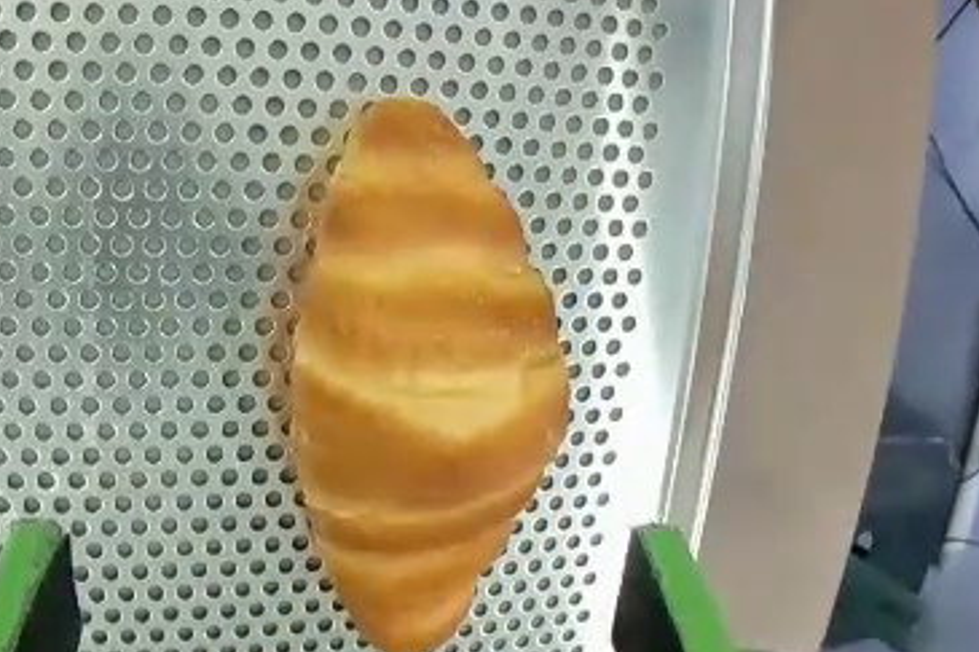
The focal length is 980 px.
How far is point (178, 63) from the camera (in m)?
0.23
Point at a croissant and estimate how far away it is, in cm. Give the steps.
Position in the image: (425, 374)
Edge pixels: (288, 378), (567, 378)
Span in the image = 567 − 288 = 279 px
Actual span ≈ 6.5 cm
Distance from the camera = focal length × actual span / span in the image = 980 × 6.5 / 279 = 22.8 cm
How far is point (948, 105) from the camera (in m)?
1.35
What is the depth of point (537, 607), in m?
0.29
